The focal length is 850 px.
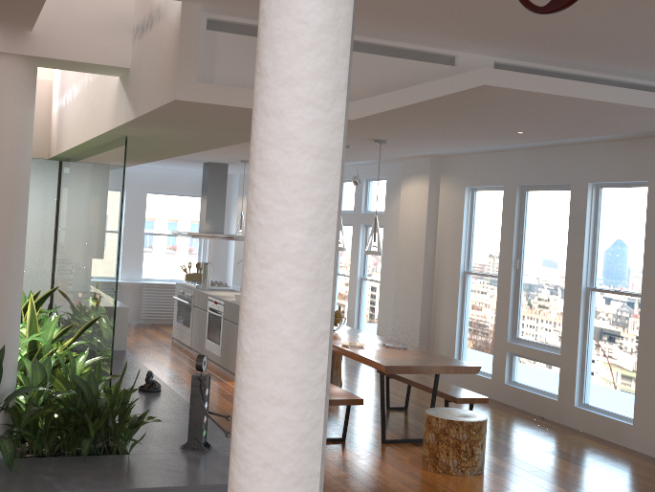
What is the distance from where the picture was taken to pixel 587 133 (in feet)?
20.0

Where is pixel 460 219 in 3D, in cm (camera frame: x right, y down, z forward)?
(157, -31, 1019)

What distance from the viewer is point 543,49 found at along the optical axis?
14.2ft

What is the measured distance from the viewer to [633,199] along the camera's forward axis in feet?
25.9

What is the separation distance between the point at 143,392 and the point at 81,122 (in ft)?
7.08

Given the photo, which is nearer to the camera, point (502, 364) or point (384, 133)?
point (384, 133)

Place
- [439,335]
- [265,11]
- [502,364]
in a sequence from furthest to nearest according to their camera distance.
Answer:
[439,335], [502,364], [265,11]

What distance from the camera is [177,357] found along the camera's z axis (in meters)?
10.6

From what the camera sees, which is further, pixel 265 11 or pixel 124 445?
pixel 124 445

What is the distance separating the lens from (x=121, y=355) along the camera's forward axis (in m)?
8.18

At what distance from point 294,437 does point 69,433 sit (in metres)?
4.18

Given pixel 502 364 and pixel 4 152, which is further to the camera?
pixel 502 364

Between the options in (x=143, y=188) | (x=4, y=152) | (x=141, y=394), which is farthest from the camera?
(x=143, y=188)

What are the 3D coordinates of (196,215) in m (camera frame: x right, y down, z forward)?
(-2.20, -0.51, 14.13)

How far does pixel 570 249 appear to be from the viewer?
844cm

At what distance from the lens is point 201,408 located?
5042mm

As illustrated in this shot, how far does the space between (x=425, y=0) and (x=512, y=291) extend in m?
6.14

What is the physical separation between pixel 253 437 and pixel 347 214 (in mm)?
12117

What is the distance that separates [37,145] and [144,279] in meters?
5.40

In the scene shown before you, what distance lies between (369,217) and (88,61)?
793 cm

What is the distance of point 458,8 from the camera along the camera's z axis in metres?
3.62

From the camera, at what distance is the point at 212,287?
11.3 metres

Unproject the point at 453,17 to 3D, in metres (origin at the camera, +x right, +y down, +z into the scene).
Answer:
(0.56, -1.01, 3.78)
